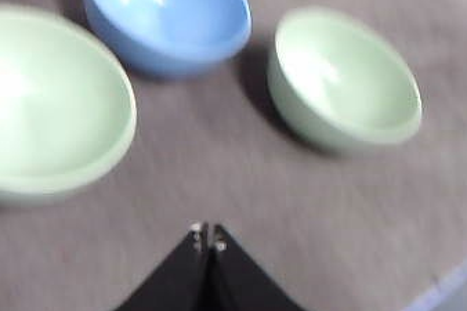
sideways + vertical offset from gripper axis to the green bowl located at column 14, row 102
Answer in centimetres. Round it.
Go 13 cm left and 6 cm down.
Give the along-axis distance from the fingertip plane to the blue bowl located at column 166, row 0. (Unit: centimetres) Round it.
Approx. 43 cm.
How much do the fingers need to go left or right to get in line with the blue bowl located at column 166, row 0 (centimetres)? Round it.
Just about 4 cm left.
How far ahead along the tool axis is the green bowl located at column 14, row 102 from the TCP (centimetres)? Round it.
That'd be 28 cm.
